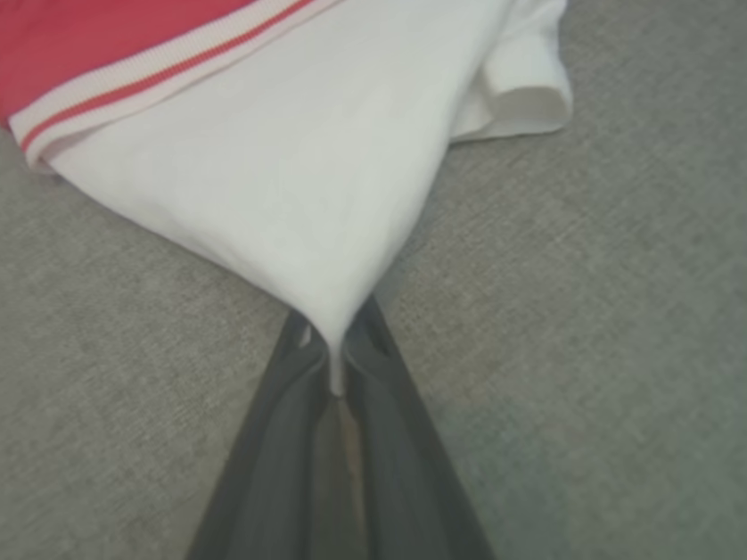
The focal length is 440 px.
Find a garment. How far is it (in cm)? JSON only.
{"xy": [242, 68], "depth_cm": 10.9}
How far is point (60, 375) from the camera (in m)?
0.094
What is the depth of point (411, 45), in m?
0.100
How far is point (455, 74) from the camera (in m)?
0.095
